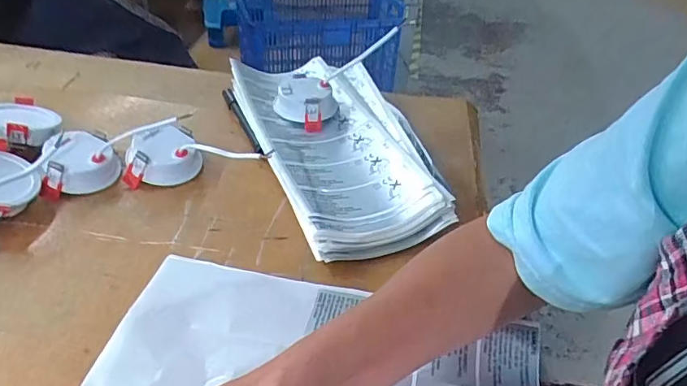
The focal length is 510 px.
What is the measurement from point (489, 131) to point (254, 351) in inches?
82.12

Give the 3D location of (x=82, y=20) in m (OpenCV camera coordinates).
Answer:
(-0.658, -0.433, 1.295)

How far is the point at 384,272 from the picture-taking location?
43.7cm

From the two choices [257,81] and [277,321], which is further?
[257,81]

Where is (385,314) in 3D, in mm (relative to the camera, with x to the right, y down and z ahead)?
(24, 68, 285)

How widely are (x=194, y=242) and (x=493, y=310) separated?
0.834ft

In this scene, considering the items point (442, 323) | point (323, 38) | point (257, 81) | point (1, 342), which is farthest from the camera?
point (323, 38)

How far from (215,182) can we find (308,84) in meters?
0.16

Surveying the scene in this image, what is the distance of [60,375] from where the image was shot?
33.1 centimetres

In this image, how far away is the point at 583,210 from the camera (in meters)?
0.29

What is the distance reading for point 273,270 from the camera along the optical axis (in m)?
0.43

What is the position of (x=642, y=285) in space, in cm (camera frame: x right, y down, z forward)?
(16.5, 5.1, 28.2)

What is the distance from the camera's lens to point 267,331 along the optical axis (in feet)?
1.21

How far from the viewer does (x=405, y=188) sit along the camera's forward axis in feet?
1.54

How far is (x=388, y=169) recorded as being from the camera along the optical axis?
498 mm

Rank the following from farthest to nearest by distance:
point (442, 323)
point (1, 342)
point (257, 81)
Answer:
point (257, 81) → point (1, 342) → point (442, 323)

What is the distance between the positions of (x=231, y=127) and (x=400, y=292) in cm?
36.6

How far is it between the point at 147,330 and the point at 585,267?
29.0cm

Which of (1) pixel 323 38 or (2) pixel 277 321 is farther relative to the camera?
(1) pixel 323 38

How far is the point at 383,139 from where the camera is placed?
0.53 m

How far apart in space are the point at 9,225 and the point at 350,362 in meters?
0.35

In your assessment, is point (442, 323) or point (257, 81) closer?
point (442, 323)

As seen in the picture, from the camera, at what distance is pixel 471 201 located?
0.52 meters
